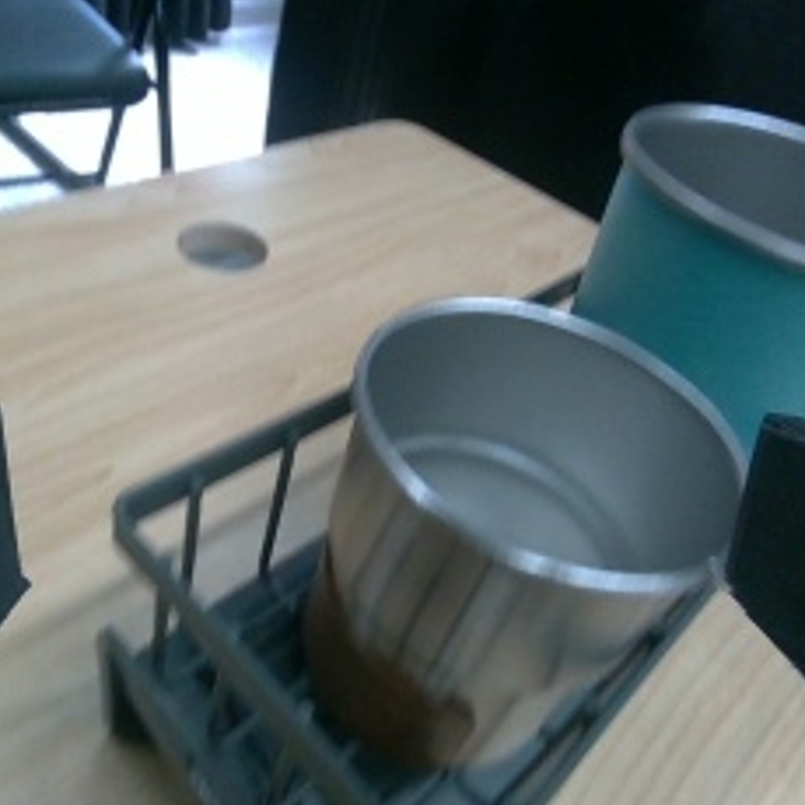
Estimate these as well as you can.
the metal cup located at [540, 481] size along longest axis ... 10.1 centimetres.
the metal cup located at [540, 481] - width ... 6.5 centimetres.
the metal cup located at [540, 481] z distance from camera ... 18.9 centimetres.
